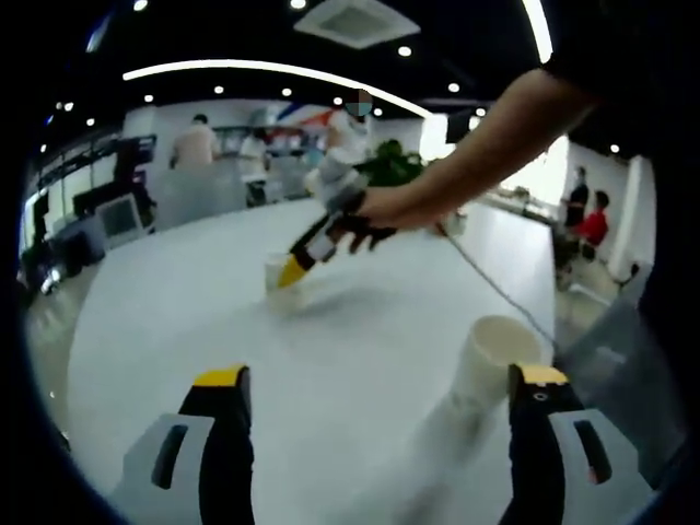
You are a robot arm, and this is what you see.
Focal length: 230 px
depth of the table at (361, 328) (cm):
33.8
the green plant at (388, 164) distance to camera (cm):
69.7
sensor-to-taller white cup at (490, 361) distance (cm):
15.5
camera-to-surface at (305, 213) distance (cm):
92.4
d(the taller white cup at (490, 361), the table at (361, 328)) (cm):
21.4
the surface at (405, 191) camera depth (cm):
27.2
